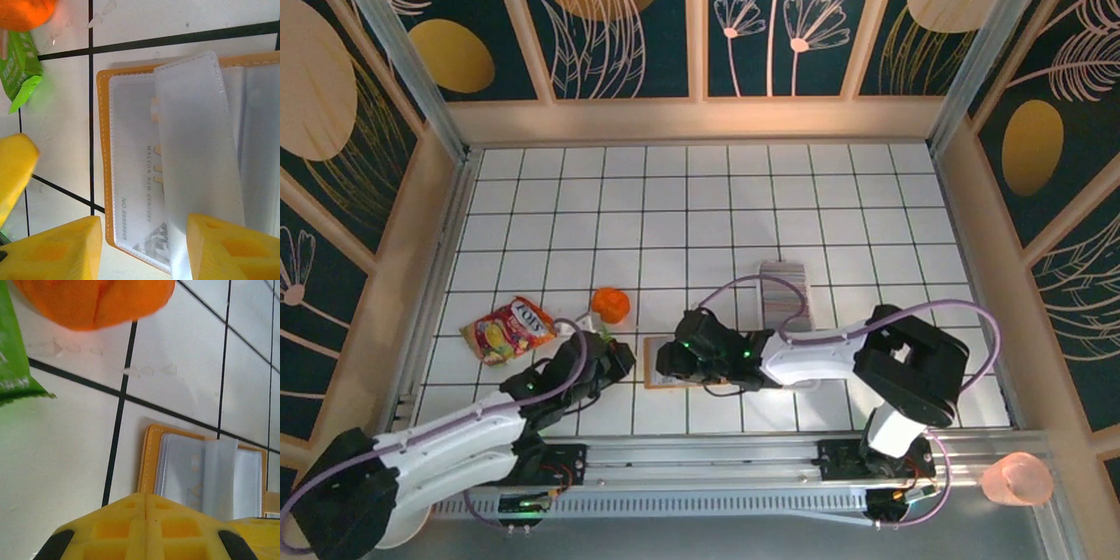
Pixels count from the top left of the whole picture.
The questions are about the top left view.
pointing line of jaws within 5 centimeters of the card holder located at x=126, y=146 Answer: yes
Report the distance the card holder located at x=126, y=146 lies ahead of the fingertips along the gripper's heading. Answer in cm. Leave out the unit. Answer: 3.6
